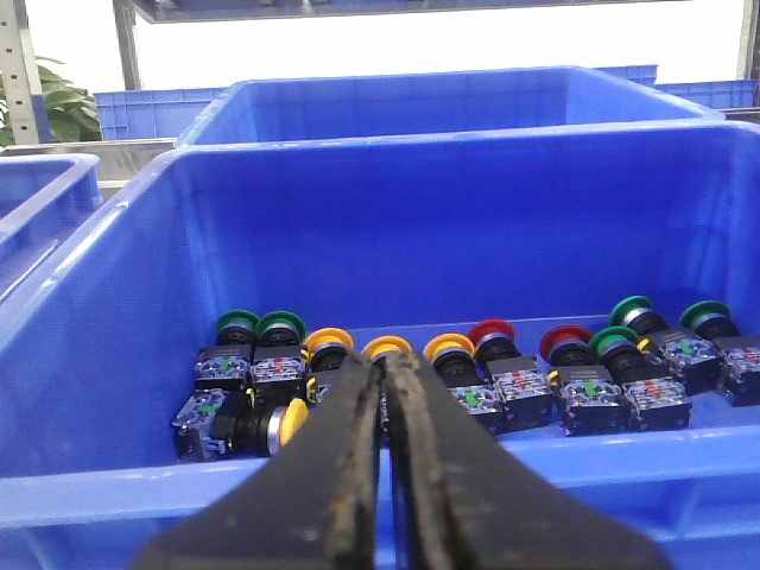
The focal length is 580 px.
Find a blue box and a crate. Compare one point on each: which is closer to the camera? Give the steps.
Blue box: at (420, 236), depth ~ 44.8 cm
Crate: at (336, 107), depth ~ 69.4 cm
Compare the depths: 44.8 < 69.4
Closer to the camera: blue box
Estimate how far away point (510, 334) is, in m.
0.428
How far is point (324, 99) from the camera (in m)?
0.691
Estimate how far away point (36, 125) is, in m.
1.261
